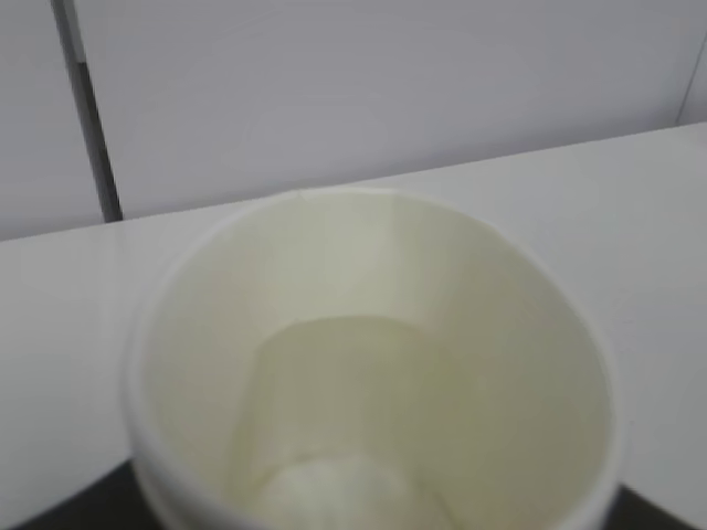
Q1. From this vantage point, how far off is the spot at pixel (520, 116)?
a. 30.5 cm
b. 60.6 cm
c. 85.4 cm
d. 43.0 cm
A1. d

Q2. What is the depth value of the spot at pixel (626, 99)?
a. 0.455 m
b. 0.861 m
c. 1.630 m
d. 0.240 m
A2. a

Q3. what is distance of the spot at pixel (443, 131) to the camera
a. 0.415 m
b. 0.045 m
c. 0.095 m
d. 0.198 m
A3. a

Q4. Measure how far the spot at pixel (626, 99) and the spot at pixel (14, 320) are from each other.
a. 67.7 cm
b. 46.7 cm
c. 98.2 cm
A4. b

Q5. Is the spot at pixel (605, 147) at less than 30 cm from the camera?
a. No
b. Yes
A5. a

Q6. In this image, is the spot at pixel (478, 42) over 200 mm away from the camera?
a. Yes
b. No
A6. a

